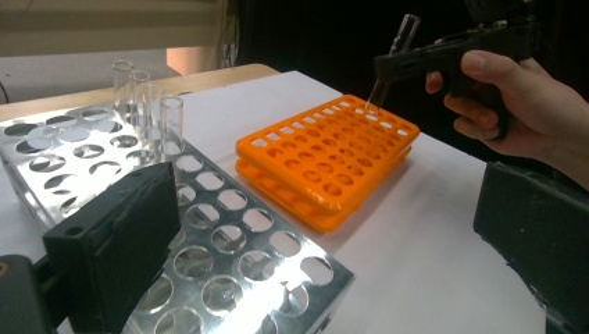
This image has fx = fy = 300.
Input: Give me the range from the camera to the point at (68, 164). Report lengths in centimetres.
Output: 18.9
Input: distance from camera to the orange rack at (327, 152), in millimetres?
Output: 316
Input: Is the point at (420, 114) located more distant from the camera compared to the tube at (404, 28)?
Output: yes
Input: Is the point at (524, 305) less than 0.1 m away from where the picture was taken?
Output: no
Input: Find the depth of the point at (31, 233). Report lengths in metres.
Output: 0.227
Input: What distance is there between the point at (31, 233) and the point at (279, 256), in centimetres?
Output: 20.0
